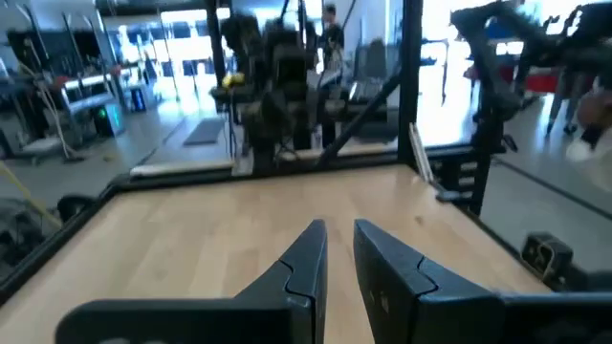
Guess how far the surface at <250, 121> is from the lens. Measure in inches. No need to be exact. 19 inches.
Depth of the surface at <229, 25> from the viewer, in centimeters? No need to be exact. 70 centimeters.
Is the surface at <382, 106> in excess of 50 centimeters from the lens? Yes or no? Yes.
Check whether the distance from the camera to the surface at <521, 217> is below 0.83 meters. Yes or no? No.
